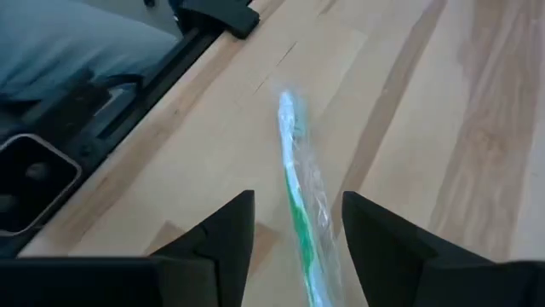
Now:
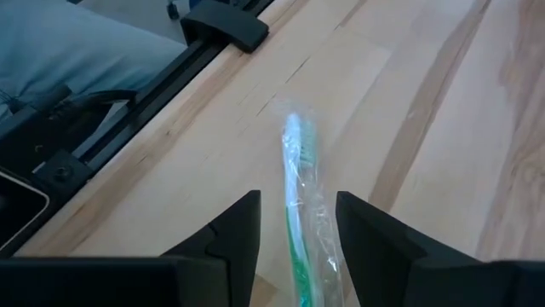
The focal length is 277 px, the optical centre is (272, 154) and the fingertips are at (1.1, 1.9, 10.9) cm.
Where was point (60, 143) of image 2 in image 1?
[84, 122]
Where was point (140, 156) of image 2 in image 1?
[153, 132]
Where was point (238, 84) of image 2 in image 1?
[235, 67]
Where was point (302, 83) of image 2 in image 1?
[292, 65]
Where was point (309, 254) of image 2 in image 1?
[306, 205]
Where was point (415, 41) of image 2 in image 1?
[387, 26]
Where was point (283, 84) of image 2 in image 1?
[275, 67]
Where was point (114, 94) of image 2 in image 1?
[123, 78]
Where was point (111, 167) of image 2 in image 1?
[128, 142]
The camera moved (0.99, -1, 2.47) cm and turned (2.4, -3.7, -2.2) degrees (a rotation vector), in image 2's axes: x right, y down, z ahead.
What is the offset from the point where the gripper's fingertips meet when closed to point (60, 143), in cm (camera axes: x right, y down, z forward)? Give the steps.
Same point in image 1: (84, 122)
Lens distortion: small
Without the rotation = (84, 122) rotated by (-2.4, 3.7, 2.2) degrees = (111, 128)
Parallax in x = 111 - 60 = 51 px
Pixels from centre = 111 - 272 = -161 px
Depth = (focal length * move right - pixels from centre * move ahead) / parallax = (277 * 0.99 - (-161) * 2.47) / 51 = (274.23 - (-397.67)) / 51 = 671.9 / 51 = 13.2 cm
Right of the camera ≈ -10.3 cm
Down from the camera ≈ -0.5 cm
From the fingertips = (right, down, depth) - fingertips = (-10.3, -0.5, 13.2) - (1.1, 1.9, 10.9) = (-11.4, -2.4, 2.3) cm
If I closed now, would that point be between the fingertips? no
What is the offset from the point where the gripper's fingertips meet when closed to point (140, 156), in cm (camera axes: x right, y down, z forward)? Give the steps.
Same point in image 1: (153, 132)
Lens distortion: small
Without the rotation = (153, 132) rotated by (-2.4, 3.7, 2.2) degrees = (175, 140)
Parallax in x = 175 - 140 = 35 px
Pixels from centre = 175 - 272 = -97 px
Depth = (focal length * move right - pixels from centre * move ahead) / parallax = (277 * 0.99 - (-97) * 2.47) / 35 = (274.23 - (-239.59)) / 35 = 513.82 / 35 = 14.7 cm
Right of the camera = (x - centre x) * depth / focal length = (140 - 272) * 14.7 / 277 = -7.0 cm
Down from the camera = (y - centre y) * depth / focal length = (156 - 154) * 14.7 / 277 = 0.1 cm
From the fingertips = (right, down, depth) - fingertips = (-7.0, 0.1, 14.7) - (1.1, 1.9, 10.9) = (-8.1, -1.8, 3.8) cm
If I closed now, would that point be between the fingertips? no
